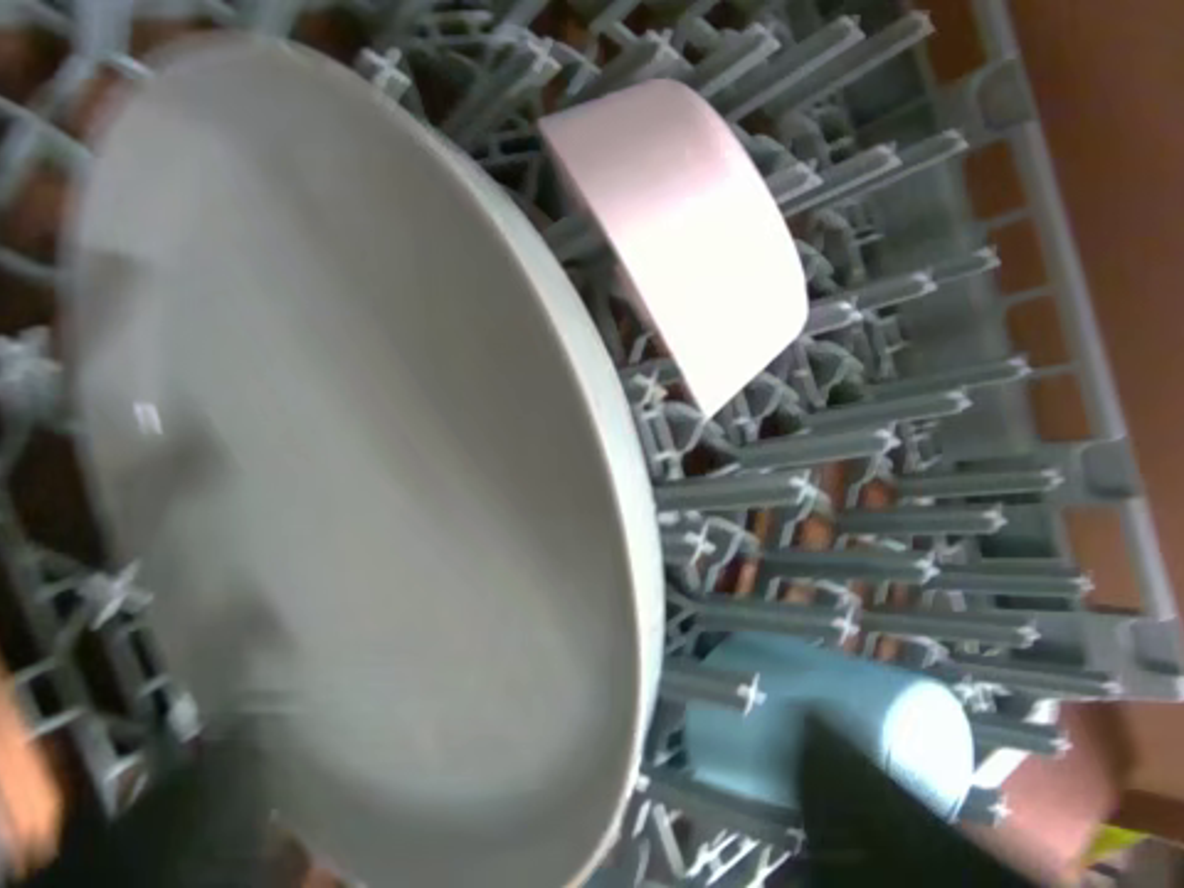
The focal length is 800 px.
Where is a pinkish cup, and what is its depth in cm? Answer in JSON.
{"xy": [689, 225], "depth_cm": 23.2}
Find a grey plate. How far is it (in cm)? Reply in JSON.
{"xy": [358, 445], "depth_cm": 18.3}
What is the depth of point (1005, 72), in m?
0.377
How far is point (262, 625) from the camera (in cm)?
22.6
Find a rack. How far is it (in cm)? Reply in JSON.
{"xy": [1022, 371], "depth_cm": 36.1}
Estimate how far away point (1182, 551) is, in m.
0.432
